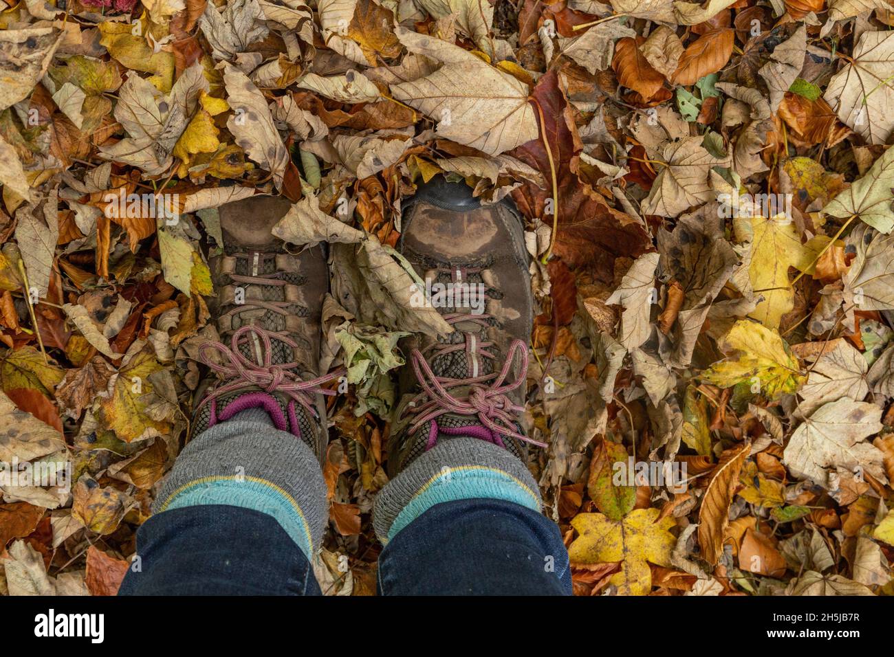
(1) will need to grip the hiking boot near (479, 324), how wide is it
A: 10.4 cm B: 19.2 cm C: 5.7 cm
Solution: A
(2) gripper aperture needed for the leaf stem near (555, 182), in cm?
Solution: 0.3 cm
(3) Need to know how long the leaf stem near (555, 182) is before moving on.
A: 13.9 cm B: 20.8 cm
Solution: A
